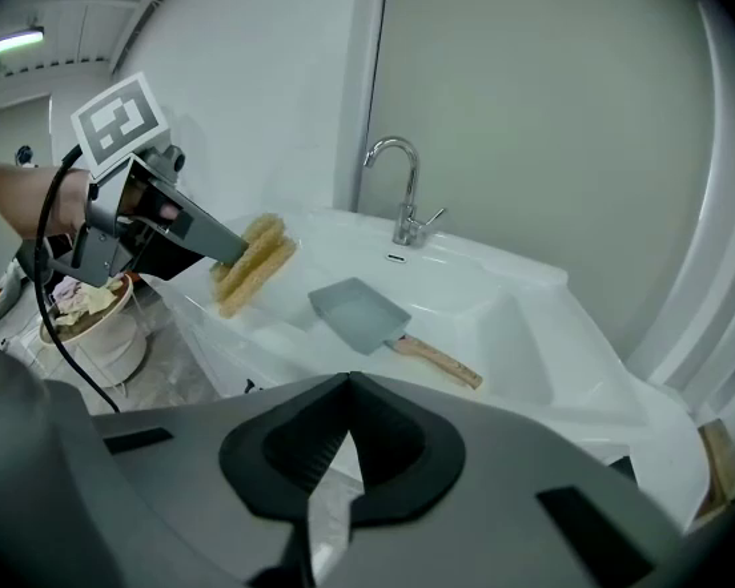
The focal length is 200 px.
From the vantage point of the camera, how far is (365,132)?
0.589 m

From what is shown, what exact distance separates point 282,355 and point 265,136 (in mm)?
789

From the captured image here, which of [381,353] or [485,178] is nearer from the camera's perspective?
[381,353]

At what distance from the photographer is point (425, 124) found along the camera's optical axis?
519 mm

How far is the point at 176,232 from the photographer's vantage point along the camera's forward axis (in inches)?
4.36

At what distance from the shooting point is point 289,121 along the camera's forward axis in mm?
504

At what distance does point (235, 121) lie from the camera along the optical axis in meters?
0.556

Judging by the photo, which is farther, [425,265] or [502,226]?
[502,226]

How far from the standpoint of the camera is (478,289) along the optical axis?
0.479 meters

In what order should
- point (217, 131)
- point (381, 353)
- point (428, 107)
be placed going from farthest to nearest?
point (217, 131) > point (428, 107) > point (381, 353)

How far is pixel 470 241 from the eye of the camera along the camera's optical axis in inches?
20.57

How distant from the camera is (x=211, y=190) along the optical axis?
0.792 m

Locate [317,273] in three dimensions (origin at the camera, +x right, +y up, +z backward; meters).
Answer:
(-0.150, 0.061, -0.590)

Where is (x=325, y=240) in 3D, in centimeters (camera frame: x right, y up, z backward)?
(-11.9, 15.4, -55.2)

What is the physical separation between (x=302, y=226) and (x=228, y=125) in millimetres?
645

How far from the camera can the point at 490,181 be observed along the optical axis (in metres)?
0.545

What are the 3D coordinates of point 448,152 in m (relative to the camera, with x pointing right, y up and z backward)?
(0.272, 0.453, -0.545)

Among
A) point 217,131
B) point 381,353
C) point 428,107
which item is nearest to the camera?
point 381,353

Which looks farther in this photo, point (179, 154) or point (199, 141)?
point (199, 141)

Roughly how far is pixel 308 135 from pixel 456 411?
742 millimetres

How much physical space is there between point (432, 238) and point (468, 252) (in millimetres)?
107

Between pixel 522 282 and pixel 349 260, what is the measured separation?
1.586 feet

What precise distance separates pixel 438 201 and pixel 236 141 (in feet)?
2.816
